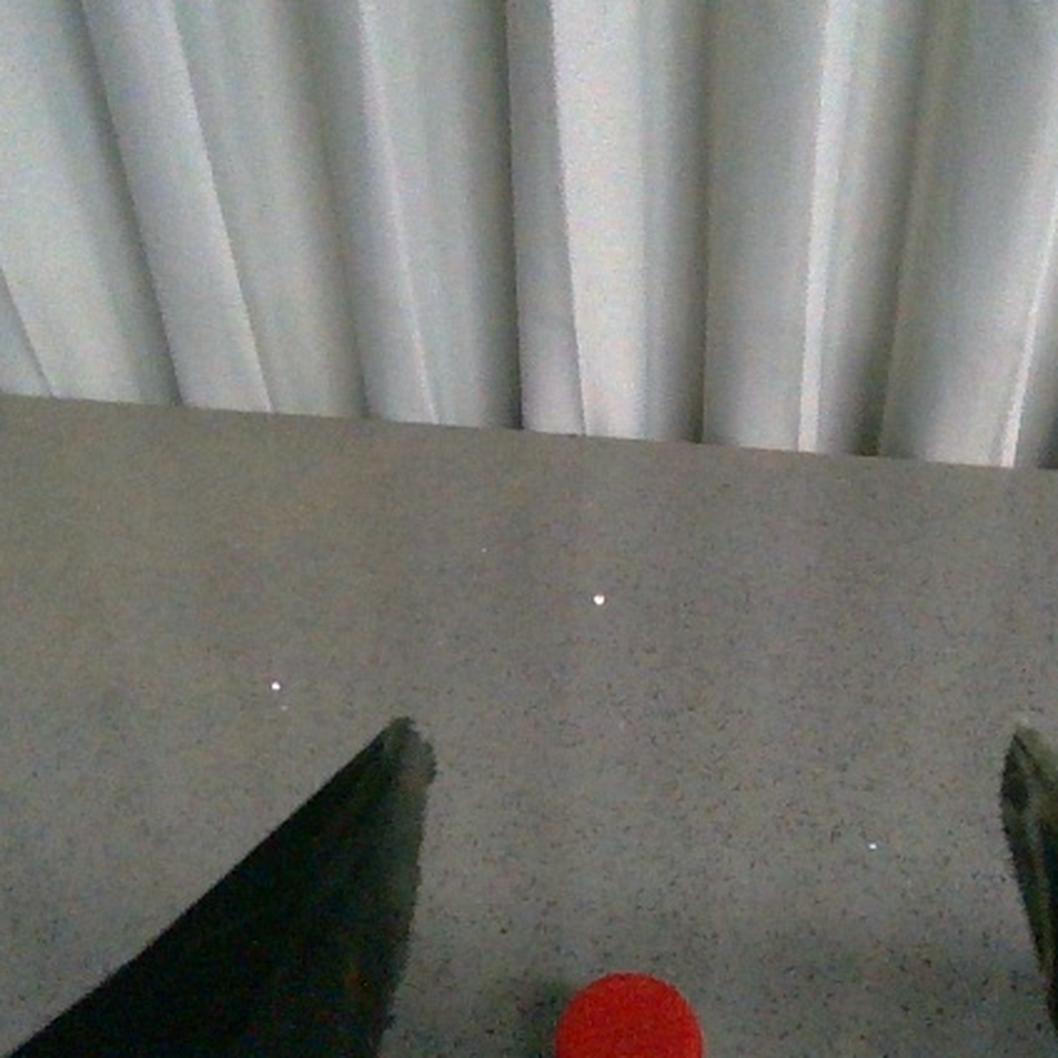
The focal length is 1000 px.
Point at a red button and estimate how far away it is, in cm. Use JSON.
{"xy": [630, 1046], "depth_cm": 25.0}
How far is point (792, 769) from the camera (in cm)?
43.9
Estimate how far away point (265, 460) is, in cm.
70.6
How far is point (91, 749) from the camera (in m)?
0.45
